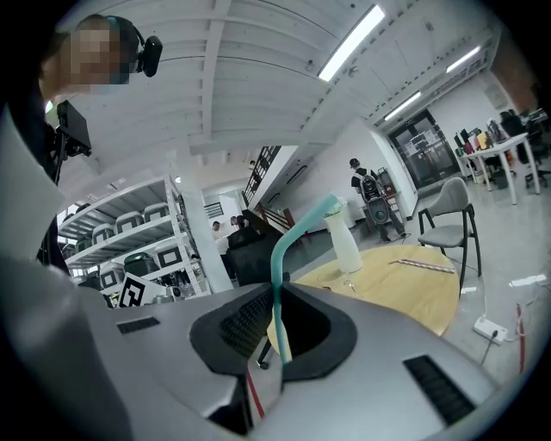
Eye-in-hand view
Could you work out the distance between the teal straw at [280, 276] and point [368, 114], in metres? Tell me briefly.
It's about 4.71m.
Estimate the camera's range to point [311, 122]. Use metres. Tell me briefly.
It's 2.44m away.
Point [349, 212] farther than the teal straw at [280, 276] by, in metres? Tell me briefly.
About 3.24m further away.
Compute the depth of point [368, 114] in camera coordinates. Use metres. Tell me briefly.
Maybe 2.60m.
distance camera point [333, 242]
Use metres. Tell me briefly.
Depth: 0.51m.
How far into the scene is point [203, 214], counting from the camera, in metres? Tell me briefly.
It's 1.56m away.
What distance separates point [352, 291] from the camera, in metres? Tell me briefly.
Approximately 0.26m.
